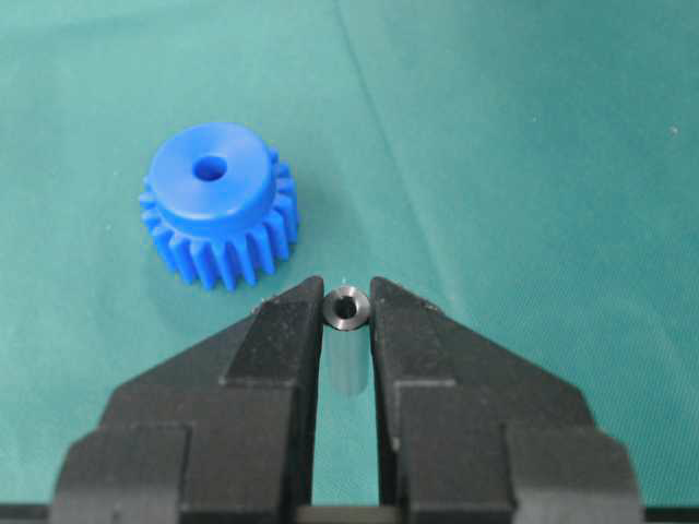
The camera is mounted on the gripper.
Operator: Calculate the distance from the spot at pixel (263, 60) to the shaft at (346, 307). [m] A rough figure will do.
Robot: Just about 0.25 m.
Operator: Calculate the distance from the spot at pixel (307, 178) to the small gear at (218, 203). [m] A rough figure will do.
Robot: Just about 0.07 m.
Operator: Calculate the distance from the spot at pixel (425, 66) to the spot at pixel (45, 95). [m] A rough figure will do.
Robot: Just about 0.20 m.
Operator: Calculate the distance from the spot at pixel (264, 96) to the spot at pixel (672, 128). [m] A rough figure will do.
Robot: Just about 0.20 m.
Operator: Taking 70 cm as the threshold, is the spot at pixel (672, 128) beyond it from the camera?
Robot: no
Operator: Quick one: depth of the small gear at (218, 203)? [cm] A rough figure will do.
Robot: Looks like 28 cm.
